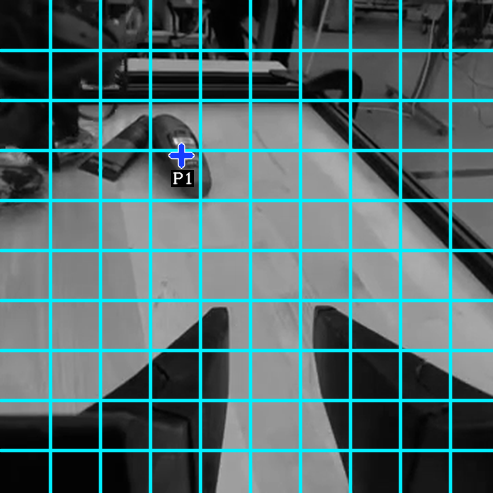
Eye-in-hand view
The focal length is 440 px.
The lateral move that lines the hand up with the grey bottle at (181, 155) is 58 mm left.
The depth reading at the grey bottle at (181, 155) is 448 mm.
